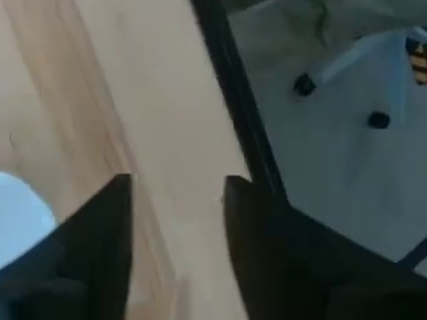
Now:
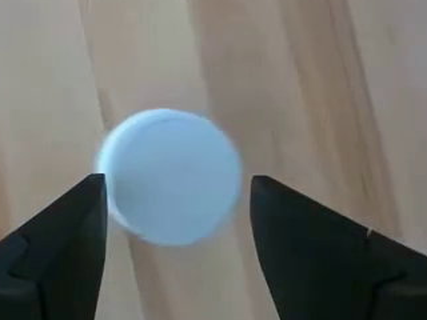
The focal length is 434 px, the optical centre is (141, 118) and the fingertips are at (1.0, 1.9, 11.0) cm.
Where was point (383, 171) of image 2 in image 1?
[128, 152]
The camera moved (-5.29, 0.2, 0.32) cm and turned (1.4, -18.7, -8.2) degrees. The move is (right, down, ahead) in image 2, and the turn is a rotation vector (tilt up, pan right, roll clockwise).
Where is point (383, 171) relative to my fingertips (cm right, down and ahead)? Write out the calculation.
Same point in image 1: (128, 152)
Lens distortion: small
With the camera's turn undone = (128, 152) rotated by (-1.4, 18.7, 8.2) degrees = (267, 173)
Shift in x = 267 - 383 = -116 px
Pixels from centre = 267 - 141 = 126 px
Depth = (focal length × move right - pixels from centre × move ahead) / shift = (434 × (-5.29) - 126 × 0.32) / (-116) = (-2295.86 - 40.32) / (-116) = -2336.18 / (-116) = 20.1 cm
Right of the camera = (x - centre x) × depth / focal length = (383 - 141) × 20.1 / 434 = 11.2 cm
Down from the camera = (y - centre y) × depth / focal length = (171 - 118) × 20.1 / 434 = 2.5 cm
From the fingertips = (right, down, depth) - fingertips = (11.2, 2.5, 20.1) - (1.0, 1.9, 11.0) = (10.2, 0.6, 9.1) cm
Would closing now pinch that exact spot? no
